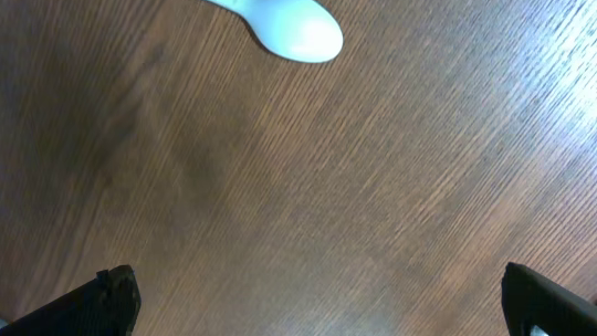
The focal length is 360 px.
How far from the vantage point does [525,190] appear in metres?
0.21

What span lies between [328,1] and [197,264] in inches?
7.62

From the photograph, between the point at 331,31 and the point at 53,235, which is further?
the point at 53,235

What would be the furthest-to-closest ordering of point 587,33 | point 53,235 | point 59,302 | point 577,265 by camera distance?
point 53,235 > point 577,265 > point 587,33 > point 59,302

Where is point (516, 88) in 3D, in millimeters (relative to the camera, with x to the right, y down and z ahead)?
(119, -43, 189)

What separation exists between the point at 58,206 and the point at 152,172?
8.0 cm

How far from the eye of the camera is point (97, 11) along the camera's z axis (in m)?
0.21

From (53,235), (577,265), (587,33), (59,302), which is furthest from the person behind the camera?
(53,235)

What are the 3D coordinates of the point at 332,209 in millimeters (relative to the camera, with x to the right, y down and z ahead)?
(22, 26, 229)

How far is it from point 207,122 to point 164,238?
0.302 feet

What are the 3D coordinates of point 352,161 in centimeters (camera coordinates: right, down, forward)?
(3.3, -0.4, 21.7)

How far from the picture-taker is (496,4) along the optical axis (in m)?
0.18

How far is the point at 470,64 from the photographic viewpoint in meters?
0.19

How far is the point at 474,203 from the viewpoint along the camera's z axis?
214 mm

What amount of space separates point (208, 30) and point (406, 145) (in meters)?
0.13

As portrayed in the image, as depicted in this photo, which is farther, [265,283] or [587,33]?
[265,283]

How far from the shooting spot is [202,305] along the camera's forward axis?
0.885 ft

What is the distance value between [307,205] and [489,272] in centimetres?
12.4

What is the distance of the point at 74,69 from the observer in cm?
22.4

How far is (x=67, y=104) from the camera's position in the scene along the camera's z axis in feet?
0.76

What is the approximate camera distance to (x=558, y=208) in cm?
20.7

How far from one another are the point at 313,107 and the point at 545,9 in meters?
0.13

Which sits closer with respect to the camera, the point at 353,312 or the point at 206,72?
the point at 206,72
